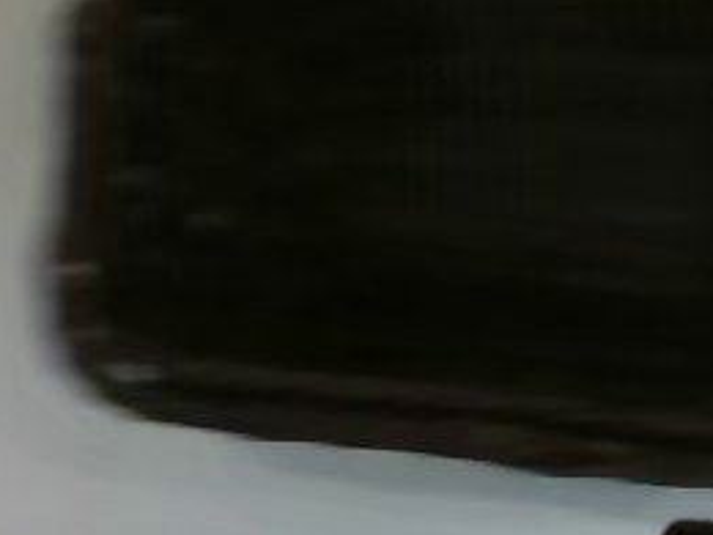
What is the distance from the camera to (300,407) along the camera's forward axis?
0.402 meters

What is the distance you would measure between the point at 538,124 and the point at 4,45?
0.597ft

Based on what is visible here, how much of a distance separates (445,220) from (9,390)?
14.4 centimetres

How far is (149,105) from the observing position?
451mm

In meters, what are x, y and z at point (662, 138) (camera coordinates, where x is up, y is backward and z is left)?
(0.038, -0.492, -0.091)

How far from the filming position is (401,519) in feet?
1.604

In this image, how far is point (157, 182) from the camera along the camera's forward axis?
45.1 cm

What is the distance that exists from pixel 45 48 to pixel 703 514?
0.855 ft

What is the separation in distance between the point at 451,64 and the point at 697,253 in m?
0.099

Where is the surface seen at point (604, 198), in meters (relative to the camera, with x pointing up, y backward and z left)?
(0.020, -0.492, -0.074)

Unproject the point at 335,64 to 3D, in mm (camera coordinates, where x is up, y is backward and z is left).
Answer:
(64, -526, 7)

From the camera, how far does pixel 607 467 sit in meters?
0.381

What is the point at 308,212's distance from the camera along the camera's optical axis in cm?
51.1

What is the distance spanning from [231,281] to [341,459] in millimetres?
65

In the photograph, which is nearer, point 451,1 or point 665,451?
point 665,451

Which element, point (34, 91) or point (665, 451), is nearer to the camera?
point (665, 451)

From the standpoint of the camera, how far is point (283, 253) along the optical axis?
1.646 feet

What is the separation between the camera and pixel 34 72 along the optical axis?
0.557m

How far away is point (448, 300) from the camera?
0.497m

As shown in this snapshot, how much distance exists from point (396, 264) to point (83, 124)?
112mm
